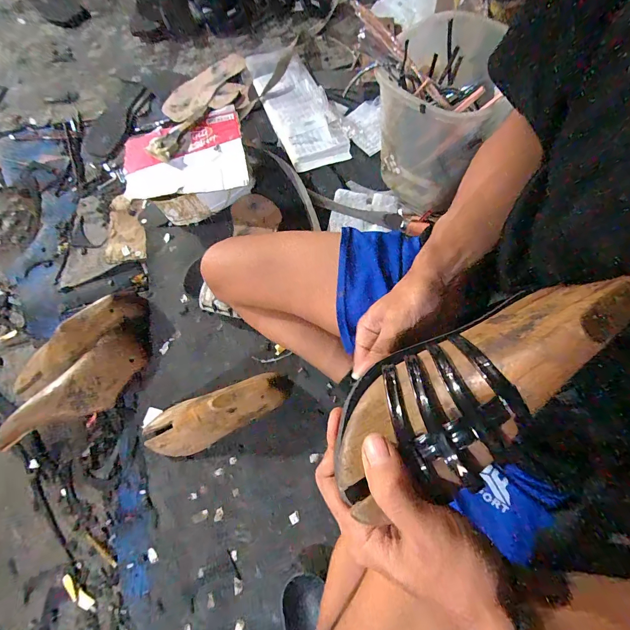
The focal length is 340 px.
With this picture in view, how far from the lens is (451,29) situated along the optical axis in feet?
1.62

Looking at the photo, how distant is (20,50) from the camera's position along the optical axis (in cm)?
83.5

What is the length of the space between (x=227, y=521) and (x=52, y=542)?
262 millimetres

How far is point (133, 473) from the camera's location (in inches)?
21.92

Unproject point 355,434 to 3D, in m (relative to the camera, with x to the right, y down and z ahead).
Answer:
(0.026, 0.072, 0.211)

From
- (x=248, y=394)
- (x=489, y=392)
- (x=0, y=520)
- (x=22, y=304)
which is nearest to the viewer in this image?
(x=489, y=392)

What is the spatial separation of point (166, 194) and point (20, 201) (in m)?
0.39

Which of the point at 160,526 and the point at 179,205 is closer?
the point at 160,526

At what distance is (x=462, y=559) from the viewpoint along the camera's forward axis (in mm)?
182

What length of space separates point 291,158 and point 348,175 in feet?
0.40

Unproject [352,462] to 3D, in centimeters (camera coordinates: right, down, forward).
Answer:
(2.3, 8.5, 20.2)

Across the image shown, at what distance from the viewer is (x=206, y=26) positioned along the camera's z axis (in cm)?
84.5

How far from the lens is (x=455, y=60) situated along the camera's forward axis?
0.53 meters

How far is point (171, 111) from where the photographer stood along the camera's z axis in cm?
76.6

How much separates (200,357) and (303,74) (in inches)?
25.76

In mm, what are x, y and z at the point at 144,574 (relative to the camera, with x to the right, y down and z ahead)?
(-239, 364, 518)

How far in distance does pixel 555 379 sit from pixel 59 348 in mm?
650

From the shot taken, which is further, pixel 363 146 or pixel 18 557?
pixel 363 146

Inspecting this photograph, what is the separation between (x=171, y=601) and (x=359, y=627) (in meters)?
0.30

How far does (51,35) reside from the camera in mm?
814

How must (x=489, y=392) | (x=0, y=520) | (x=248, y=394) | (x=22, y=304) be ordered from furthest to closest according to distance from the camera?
(x=22, y=304) → (x=0, y=520) → (x=248, y=394) → (x=489, y=392)

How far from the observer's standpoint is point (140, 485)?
21.63 inches

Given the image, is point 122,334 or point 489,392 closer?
point 489,392
